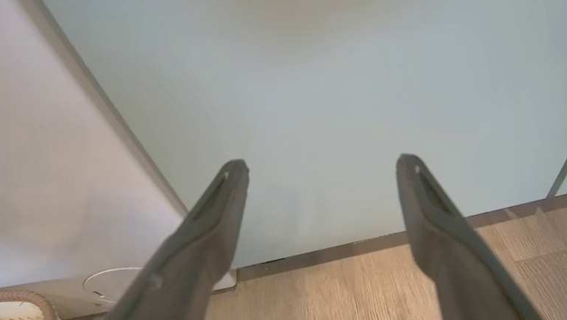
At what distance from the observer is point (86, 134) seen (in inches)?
10.72

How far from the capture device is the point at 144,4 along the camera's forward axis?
0.660ft

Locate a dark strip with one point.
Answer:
(481,217)

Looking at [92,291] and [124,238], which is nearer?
[124,238]

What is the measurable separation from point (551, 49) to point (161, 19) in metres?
0.282

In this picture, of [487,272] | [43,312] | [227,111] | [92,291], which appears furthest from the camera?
[92,291]

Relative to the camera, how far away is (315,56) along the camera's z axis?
0.779 feet

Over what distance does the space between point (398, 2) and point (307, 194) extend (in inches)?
8.00

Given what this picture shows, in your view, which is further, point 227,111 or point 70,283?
point 70,283

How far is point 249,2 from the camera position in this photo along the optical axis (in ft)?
0.673

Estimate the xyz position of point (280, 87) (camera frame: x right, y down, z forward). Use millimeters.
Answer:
(-2, -50, 256)

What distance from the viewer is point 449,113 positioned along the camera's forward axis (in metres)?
0.294

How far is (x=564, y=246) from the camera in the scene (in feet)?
1.556

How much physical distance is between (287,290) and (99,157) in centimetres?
32.5

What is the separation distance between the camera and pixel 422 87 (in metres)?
0.269

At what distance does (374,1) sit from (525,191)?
345 millimetres

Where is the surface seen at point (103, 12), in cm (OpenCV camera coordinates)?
(-10.0, -8.2, 20.4)

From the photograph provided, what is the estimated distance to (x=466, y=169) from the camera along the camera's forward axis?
0.364 meters
